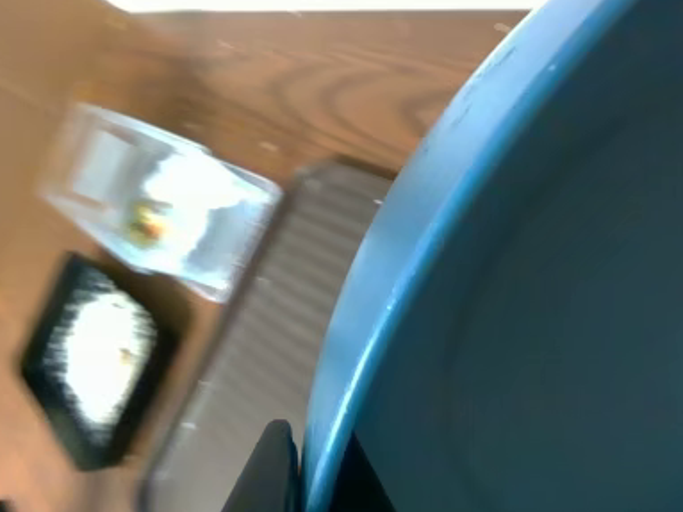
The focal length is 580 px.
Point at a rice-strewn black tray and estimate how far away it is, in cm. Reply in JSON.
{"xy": [97, 439], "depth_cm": 68.0}
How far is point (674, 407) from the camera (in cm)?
13.0
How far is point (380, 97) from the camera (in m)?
0.557
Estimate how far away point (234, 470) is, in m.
0.527
